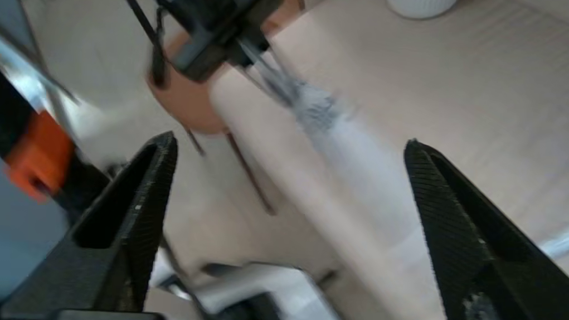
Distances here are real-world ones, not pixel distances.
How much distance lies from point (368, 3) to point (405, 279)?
0.382 m

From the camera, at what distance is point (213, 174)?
1383 mm

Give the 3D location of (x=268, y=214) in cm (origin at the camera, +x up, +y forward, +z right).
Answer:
(-18.9, 123.6, -5.7)

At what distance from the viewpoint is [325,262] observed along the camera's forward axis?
111.2 cm

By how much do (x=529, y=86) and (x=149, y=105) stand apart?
155.6 centimetres

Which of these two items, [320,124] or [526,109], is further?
[526,109]

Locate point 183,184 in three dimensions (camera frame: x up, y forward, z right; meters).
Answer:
(-0.096, 1.408, -0.409)

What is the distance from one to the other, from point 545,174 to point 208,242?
1085mm

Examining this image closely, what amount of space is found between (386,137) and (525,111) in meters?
0.136

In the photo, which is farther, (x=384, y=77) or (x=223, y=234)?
(x=223, y=234)

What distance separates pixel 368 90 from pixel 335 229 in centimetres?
17.5

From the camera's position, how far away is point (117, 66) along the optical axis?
1.868 metres

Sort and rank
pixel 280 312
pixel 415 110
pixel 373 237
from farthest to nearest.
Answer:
1. pixel 280 312
2. pixel 415 110
3. pixel 373 237

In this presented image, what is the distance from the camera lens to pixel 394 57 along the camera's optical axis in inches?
17.68

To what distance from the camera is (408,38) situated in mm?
458

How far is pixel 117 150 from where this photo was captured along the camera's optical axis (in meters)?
1.561

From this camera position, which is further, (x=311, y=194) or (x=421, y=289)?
(x=311, y=194)

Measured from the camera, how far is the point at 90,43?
6.847 ft

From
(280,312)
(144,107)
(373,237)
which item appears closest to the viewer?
(373,237)

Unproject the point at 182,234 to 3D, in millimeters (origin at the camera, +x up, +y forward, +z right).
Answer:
(-274, 1297, -379)

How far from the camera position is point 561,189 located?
32.6 centimetres

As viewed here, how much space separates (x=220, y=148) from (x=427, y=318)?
1205 millimetres

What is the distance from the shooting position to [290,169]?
420mm
